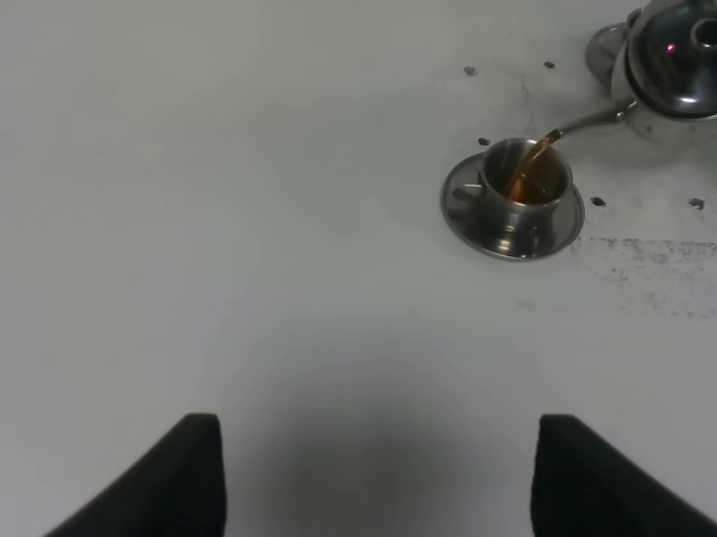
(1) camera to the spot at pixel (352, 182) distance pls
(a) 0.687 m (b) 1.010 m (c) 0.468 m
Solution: (c)
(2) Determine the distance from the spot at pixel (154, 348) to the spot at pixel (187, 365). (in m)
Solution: 0.023 m.
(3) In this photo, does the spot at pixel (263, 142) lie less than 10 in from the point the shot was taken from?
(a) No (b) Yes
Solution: (a)
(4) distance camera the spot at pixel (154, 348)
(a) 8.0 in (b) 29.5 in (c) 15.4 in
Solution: (c)
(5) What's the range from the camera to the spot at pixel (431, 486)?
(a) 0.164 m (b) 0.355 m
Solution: (b)
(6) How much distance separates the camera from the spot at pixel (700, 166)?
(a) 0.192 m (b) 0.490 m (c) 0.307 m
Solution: (b)
